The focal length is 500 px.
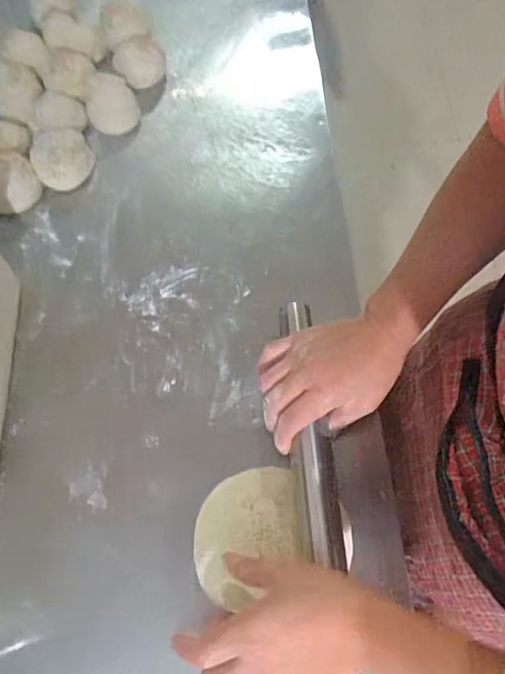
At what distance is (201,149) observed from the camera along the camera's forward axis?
583 millimetres

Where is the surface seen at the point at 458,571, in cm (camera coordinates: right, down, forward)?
(16.5, 18.8, 39.2)

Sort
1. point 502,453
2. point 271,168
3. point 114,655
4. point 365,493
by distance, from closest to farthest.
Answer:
1. point 502,453
2. point 114,655
3. point 365,493
4. point 271,168

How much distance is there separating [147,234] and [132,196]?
5.2 centimetres

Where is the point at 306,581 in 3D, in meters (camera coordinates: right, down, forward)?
(0.037, 0.167, 0.339)

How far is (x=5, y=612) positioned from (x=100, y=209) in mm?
394

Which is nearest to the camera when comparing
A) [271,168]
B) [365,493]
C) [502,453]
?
[502,453]

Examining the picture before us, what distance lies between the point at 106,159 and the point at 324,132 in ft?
0.849

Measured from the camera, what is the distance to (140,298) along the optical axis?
521 mm

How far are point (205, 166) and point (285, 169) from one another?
0.303 feet

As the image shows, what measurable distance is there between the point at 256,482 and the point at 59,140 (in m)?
0.416

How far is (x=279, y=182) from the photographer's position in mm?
575

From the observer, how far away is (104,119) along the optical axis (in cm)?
59.7

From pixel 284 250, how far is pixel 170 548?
326 millimetres

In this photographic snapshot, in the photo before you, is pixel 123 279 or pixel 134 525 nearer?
pixel 134 525

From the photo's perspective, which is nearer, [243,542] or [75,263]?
[243,542]

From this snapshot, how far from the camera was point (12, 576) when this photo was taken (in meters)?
0.425

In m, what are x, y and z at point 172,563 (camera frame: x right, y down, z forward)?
(-0.069, 0.196, 0.432)

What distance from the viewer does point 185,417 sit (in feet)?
1.543

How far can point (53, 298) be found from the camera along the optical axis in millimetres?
514

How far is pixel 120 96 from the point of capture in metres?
0.586

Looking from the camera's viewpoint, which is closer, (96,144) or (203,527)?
(203,527)

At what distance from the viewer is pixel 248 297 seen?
518 mm
